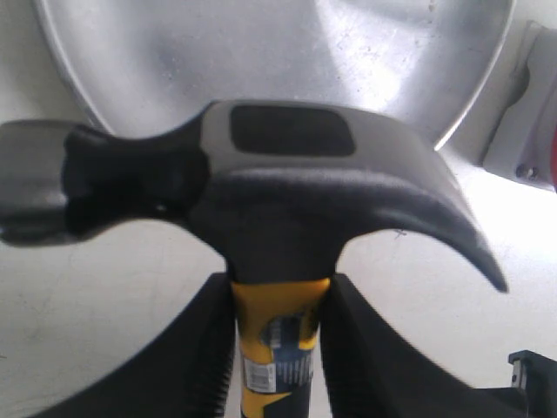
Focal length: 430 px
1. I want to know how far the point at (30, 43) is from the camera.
14.7cm
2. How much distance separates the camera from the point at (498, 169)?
24.4cm
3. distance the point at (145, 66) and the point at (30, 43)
3.8cm
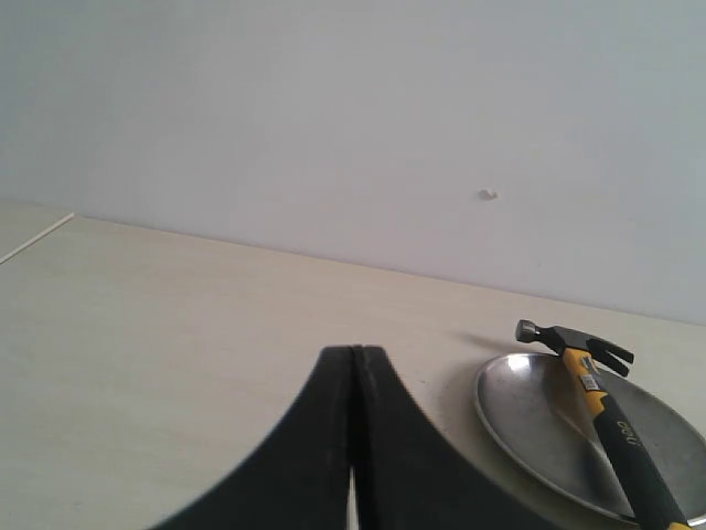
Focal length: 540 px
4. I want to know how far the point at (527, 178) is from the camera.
64.7cm
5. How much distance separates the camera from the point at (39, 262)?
58.4cm
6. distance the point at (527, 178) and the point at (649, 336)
24.2cm
